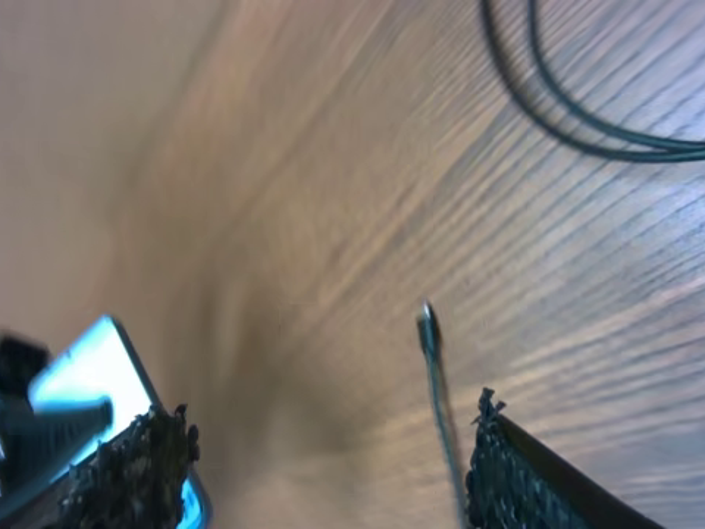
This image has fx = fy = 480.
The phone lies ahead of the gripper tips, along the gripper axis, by 162 mm.
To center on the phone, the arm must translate left.
